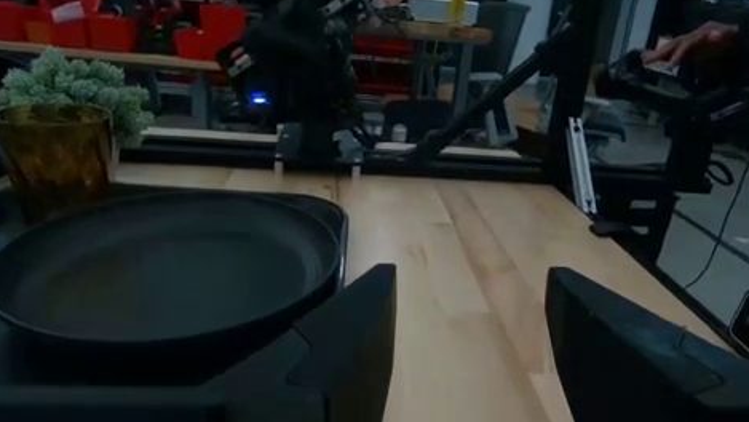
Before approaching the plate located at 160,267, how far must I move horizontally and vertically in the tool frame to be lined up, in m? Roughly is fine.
It's 0.24 m left and 0.14 m down in the gripper's frame.
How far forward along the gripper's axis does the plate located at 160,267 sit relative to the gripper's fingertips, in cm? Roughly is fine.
29 cm.
